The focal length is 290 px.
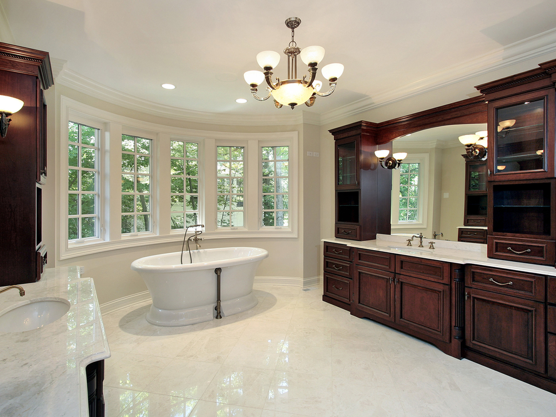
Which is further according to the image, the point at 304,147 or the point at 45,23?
the point at 304,147

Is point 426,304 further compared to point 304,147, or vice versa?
point 304,147

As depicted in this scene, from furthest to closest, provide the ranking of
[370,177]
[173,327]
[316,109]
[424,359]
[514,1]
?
[316,109] > [370,177] > [173,327] > [424,359] > [514,1]

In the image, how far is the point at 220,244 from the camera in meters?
4.49

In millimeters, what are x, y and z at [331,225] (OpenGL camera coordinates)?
(815, -258, -4423)

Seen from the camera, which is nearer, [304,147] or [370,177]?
[370,177]

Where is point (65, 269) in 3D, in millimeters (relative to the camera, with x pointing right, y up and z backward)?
(-1805, -515, -2454)

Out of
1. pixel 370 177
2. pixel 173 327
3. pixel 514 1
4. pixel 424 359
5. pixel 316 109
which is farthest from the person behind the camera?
pixel 316 109

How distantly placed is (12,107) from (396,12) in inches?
102

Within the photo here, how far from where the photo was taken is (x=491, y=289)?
2311mm

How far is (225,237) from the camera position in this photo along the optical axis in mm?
4503

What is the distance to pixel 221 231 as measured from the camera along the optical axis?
450cm

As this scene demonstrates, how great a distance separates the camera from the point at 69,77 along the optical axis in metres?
2.99

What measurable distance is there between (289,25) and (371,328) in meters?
2.90

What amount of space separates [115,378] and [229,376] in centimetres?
84

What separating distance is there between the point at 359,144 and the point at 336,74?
1616mm

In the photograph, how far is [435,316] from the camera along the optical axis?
2.61 m

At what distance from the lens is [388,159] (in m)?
3.56

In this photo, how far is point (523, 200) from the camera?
2.45 metres

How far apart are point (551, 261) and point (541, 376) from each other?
819 mm

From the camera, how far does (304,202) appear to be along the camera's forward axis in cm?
444

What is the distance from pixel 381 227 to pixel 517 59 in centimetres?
204

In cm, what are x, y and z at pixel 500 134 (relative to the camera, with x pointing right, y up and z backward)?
(185, 62, -243)
